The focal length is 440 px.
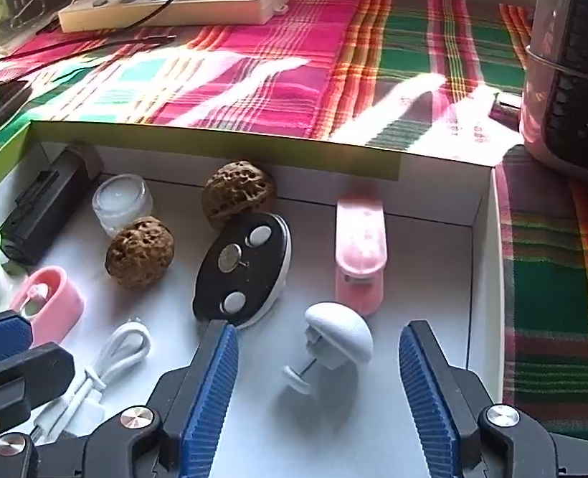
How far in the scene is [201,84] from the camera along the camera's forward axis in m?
0.28

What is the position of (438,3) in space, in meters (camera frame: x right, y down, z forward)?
(0.142, -0.233, 0.378)

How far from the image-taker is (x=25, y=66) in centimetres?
35.7

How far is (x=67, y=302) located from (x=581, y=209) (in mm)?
236

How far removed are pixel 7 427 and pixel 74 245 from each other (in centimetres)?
11.1

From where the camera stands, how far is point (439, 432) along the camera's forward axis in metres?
0.08

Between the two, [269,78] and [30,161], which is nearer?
[30,161]

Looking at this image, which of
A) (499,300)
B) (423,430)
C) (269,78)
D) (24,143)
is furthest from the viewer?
(269,78)

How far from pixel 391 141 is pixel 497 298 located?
4.99 inches

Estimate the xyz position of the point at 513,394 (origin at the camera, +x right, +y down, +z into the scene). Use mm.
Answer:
(75, 55, 133)

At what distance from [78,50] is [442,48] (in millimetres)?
335

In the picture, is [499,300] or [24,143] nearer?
[499,300]

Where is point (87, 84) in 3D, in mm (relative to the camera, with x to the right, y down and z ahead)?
(-164, -120, 307)

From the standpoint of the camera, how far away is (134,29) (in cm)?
38.0

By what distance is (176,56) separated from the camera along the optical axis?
1.032ft

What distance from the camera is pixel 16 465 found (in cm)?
6.2

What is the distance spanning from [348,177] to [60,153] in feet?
0.49

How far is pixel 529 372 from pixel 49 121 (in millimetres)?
255

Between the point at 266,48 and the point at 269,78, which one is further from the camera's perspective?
the point at 266,48

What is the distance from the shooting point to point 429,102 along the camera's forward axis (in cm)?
24.8

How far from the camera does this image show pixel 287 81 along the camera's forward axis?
10.74 inches

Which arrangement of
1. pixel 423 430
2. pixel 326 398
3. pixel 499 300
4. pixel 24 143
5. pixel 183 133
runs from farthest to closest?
pixel 24 143 → pixel 183 133 → pixel 326 398 → pixel 499 300 → pixel 423 430

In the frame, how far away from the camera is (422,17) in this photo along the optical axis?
351 millimetres
